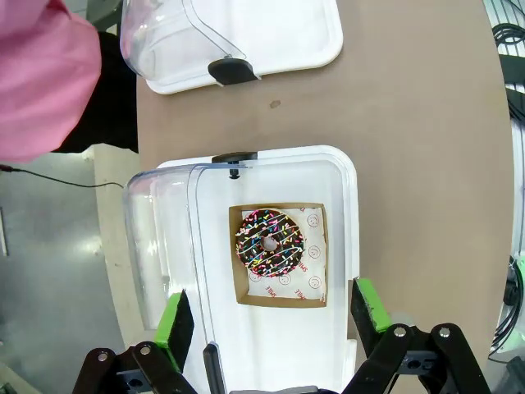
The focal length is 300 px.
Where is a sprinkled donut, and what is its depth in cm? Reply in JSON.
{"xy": [271, 242], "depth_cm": 37.9}
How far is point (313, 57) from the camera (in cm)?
35.4
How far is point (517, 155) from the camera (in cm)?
42.7
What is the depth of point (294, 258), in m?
0.378
